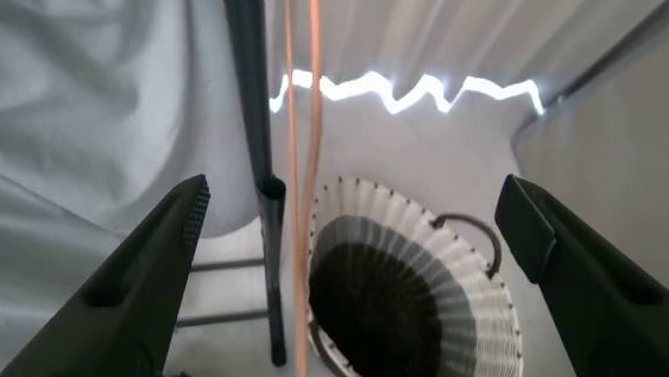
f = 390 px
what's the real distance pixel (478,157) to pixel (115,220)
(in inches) Straight line: 48.2 in.
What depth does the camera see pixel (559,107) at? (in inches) Depth: 47.8 in.
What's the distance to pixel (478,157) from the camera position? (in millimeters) Somewhere near 1367 mm.
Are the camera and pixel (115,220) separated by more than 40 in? No.
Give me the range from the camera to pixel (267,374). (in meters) It's roughly 0.997 m from the lens.
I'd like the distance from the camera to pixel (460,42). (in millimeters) The depth is 1182 mm.
